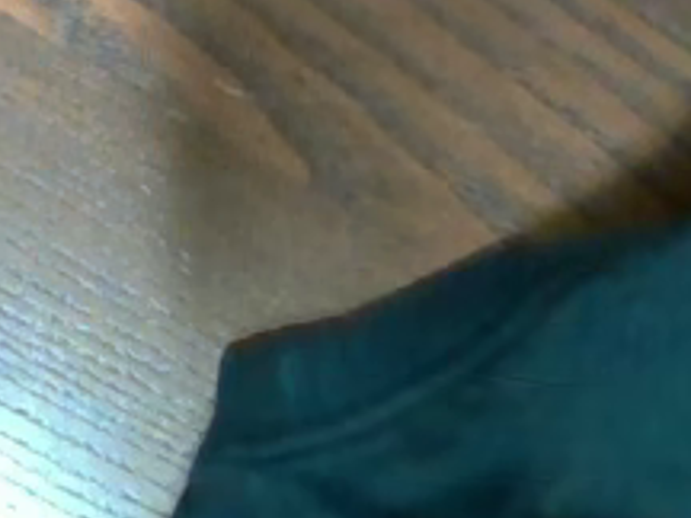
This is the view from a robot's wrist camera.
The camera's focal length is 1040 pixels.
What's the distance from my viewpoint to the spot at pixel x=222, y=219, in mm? Approximately 226 millimeters
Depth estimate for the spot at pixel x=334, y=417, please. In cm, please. Approximately 22.9 centimeters
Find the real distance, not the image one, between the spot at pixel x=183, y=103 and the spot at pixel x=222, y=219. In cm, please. Approximately 2.5 centimeters
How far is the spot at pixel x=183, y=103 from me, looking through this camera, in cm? Approximately 22.4 centimeters
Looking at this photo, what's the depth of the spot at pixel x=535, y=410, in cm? Approximately 23.5 centimeters
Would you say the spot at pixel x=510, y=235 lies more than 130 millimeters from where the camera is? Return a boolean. True
